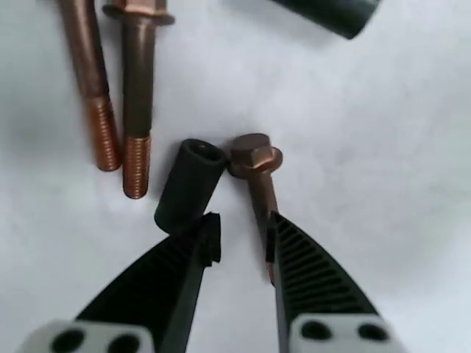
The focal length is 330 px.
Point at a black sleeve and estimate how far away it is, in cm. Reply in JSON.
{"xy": [190, 184], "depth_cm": 12.5}
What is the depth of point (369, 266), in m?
0.159
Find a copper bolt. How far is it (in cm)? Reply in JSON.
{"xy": [255, 158], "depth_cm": 12.7}
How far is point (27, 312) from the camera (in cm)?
17.3
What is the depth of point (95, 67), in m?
0.113
